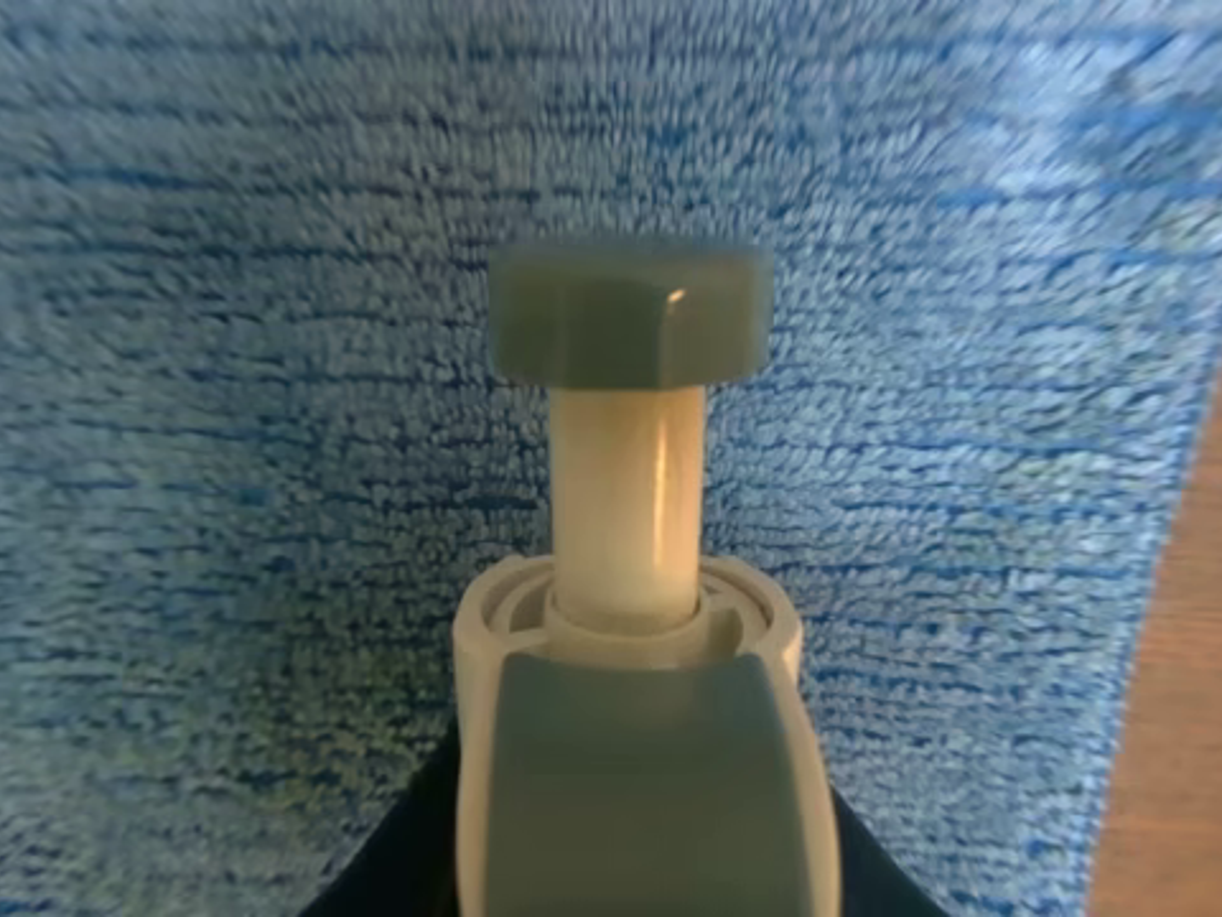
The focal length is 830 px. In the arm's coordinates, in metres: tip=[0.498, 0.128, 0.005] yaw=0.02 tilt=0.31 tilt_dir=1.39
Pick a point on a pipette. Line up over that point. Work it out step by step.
Pipette: pixel (635, 485)
Going straight down, the gripper lands at: (596, 723)
Error right in the picture ≈ 0.004 m
Error up in the picture ≈ 0.038 m
Picture right, in the arm's axes = (cos(yaw), sin(yaw)) = (cos(0.02), sin(0.02)) = (1.000, 0.020)
Picture up, in the arm's axes = (-sin(yaw), cos(yaw)) = (-0.020, 1.000)
Move = error right * picture right + error up * picture up = 0.004 * (1.000, 0.020) + 0.038 * (-0.020, 1.000) = (0.003, 0.038) m
Goal = tip + move = (0.498, 0.128) + (0.003, 0.038) = (0.501, 0.166) m
Distance to move = sqrt(0.003^2 + 0.038^2) = 0.038 m
Lined up before the move (within 0.02 m)? 0.038 >= 0.02, so no
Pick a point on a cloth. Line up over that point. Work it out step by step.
Cloth: pixel (131, 383)
Going straight down, the gripper lands at: (596, 723)
Error right in the picture ≈ -0.056 m
Error up in the picture ≈ 0.044 m
Picture right, in the arm's axes = (cos(yaw), sin(yaw)) = (cos(0.02), sin(0.02)) = (1.000, 0.020)
Picture up, in the arm's axes = (-sin(yaw), cos(yaw)) = (-0.020, 1.000)
Move = error right * picture right + error up * picture up = -0.056 * (1.000, 0.020) + 0.044 * (-0.020, 1.000) = (-0.057, 0.043) m
Goal = tip + move = (0.498, 0.128) + (-0.057, 0.043) = (0.441, 0.171) m
Distance to move = sqrt((-0.057)^2 + 0.043^2) = 0.071 m
Lined up before the move (within 0.02 m)? 0.071 >= 0.02, so no
